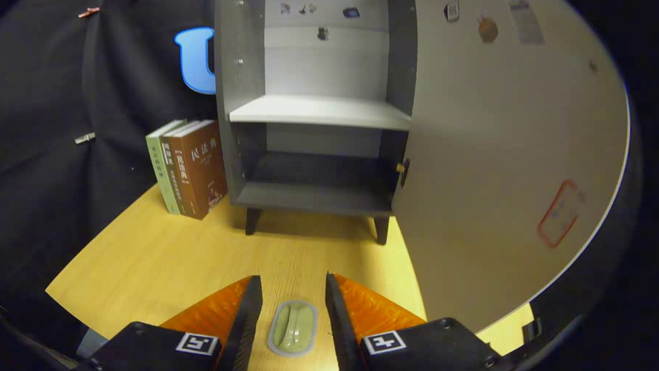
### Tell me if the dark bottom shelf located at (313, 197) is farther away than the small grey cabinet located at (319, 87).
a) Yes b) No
b)

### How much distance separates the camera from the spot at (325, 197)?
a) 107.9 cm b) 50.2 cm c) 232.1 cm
b)

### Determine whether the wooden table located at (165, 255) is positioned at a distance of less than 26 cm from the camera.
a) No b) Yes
a)

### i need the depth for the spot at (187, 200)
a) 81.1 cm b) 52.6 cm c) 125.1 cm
b)

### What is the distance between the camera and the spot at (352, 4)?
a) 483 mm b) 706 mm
a)

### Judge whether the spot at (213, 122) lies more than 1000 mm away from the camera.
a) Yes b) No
b)

